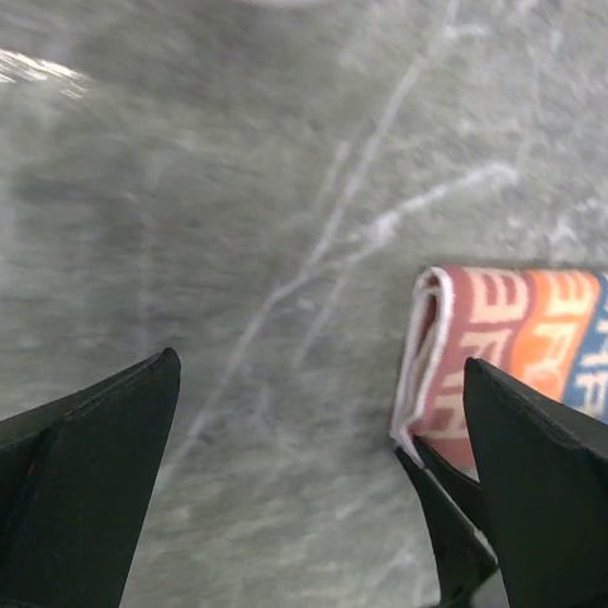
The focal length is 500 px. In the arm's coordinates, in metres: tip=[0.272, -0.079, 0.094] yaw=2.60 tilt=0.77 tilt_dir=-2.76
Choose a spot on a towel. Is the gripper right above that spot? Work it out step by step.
Towel: at (592, 338)
Going straight down, the gripper lands at: (230, 297)
Gap right in the picture ≈ 0.240 m
Gap up in the picture ≈ -0.054 m
Picture right, in the arm's axes = (cos(yaw), sin(yaw)) = (cos(2.60), sin(2.60)) = (-0.857, 0.516)
Picture up, in the arm's axes = (-sin(yaw), cos(yaw)) = (-0.516, -0.857)
Move = gap right * picture right + gap up * picture up = 0.240 * (-0.857, 0.516) + (-0.054) * (-0.516, -0.857) = (-0.178, 0.170) m
New position = tip + move = (0.272, -0.079) + (-0.178, 0.170) = (0.094, 0.091) m
Distance to move = sqrt((-0.178)^2 + 0.170^2) = 0.246 m
Lined up (within 0.02 m)? 0.246 >= 0.02, so no
